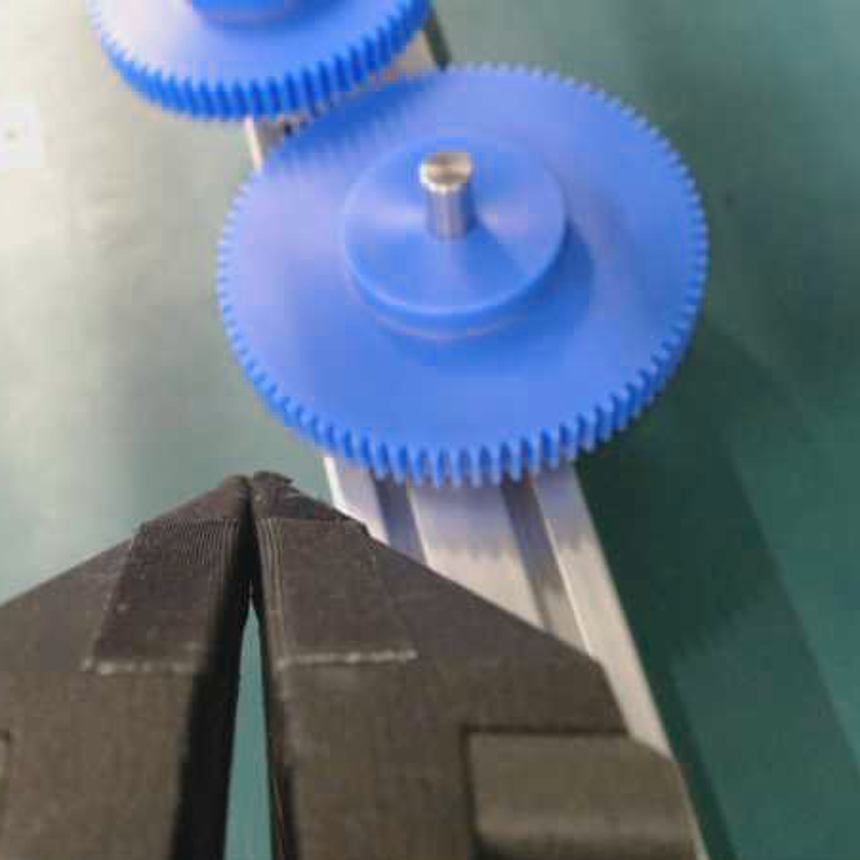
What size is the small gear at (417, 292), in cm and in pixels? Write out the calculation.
Physical size: about 11.7 cm
Endpoints: (234, 350), (699, 205)
Size in the image = sqrt((699 - 234)^2 + (350 - 205)^2) = 487 px
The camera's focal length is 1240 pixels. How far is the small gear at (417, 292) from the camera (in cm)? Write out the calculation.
Distance from the camera = focal length * physical size / size in the image = 1240 * 11.7 / 487 = 29.8 cm
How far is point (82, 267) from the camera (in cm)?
39.0
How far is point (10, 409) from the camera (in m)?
0.37
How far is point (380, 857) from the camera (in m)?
0.08
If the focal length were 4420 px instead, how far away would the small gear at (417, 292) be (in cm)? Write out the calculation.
Distance from the camera = focal length * physical size / size in the image = 4420 * 11.7 / 487 = 106.2 cm
